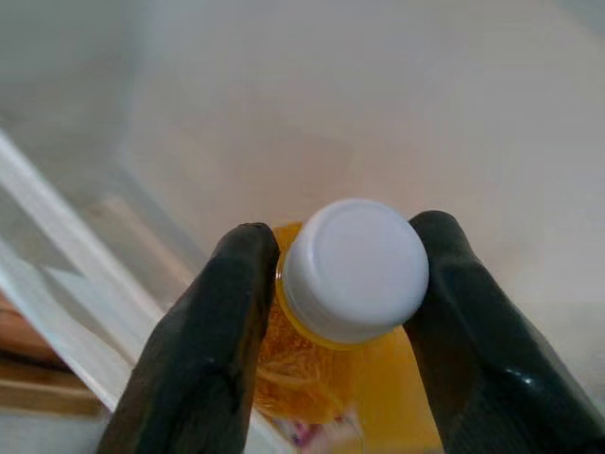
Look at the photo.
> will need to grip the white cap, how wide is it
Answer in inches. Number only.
1.2
